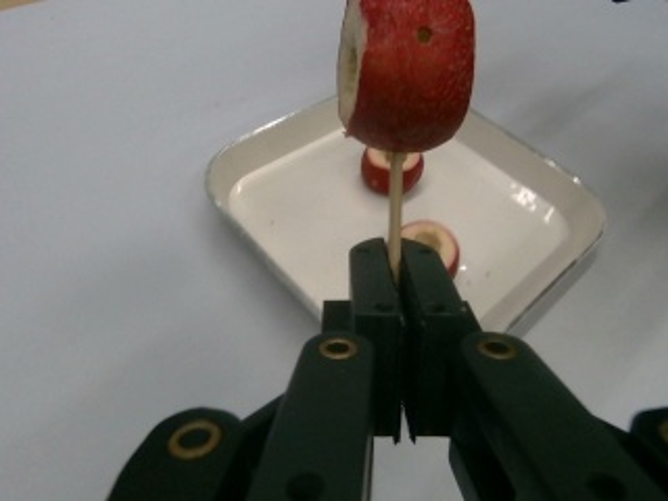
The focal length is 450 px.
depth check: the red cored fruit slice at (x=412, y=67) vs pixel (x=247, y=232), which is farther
pixel (x=247, y=232)
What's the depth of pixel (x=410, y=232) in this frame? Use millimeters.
193mm
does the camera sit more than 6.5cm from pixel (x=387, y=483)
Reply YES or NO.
YES
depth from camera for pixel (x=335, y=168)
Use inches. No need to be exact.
9in
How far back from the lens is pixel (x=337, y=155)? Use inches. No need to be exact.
10in
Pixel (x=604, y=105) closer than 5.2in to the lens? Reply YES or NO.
NO
